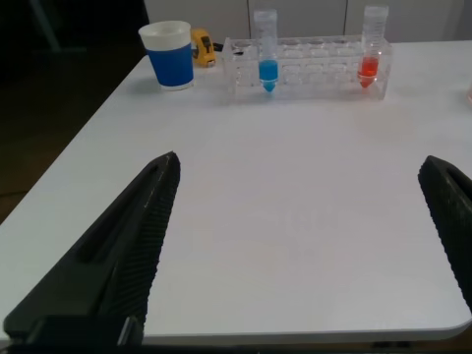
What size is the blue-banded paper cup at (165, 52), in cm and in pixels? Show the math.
Physical size ≈ 10.5 cm
Edge pixels: (164, 22), (168, 89)
Apparent size = √((168 − 164)² + (89 − 22)²) = 67 px
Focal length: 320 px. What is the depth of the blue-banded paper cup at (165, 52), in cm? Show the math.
Depth = focal length × physical size / apparent size = 320 × 10.5 / 67 = 50.1 cm
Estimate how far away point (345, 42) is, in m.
0.468
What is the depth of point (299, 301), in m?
0.233
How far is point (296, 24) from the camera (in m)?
1.303
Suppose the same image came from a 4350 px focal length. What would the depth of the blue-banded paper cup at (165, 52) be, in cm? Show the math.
Depth = focal length × physical size / apparent size = 4350 × 10.5 / 67 = 681.7 cm
